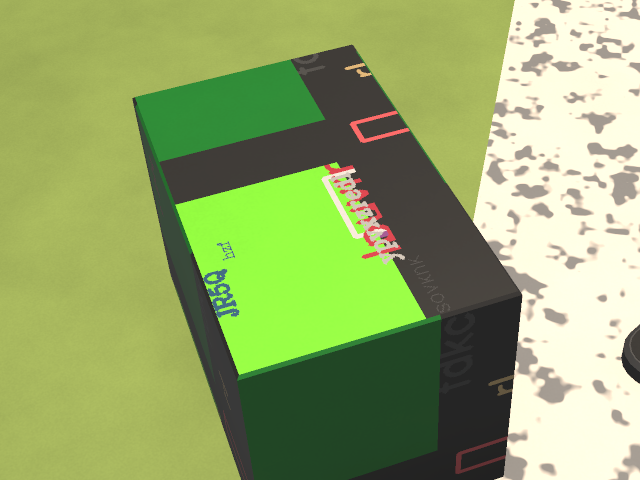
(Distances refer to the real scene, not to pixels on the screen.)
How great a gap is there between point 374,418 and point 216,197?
71mm

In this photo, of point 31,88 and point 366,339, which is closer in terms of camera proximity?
point 366,339

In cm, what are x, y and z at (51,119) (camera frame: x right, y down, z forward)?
(-11.1, -5.0, 44.4)

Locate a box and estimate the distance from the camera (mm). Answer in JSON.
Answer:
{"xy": [330, 277], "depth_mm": 261}

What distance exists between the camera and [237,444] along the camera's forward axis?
0.288 m

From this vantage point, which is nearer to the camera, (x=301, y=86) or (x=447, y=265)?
(x=447, y=265)

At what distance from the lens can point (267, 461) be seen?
26.3 cm

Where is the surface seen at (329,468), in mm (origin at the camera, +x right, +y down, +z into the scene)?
(2, 58, 274)

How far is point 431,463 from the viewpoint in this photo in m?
0.288

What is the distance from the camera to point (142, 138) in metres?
0.324

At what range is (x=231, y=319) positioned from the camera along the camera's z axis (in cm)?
25.2

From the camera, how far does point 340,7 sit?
0.495 metres

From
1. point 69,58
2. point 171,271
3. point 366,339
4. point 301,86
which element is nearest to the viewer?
point 366,339

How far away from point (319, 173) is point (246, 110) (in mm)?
37

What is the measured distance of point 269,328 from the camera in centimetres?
25.0

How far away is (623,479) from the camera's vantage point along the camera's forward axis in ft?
0.995

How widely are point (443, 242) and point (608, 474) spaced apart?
9.1 cm

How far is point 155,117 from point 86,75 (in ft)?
0.548
